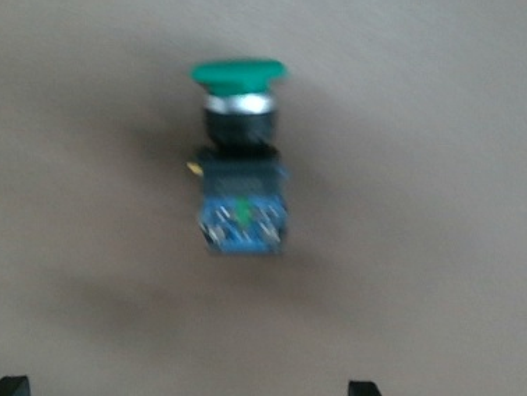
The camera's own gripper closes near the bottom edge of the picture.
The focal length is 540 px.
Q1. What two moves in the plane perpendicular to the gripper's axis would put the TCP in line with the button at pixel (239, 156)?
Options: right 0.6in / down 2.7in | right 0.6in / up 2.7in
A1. right 0.6in / up 2.7in

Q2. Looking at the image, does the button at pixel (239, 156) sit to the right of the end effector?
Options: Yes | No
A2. Yes

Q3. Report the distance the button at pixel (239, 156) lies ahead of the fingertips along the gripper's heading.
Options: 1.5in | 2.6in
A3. 2.6in

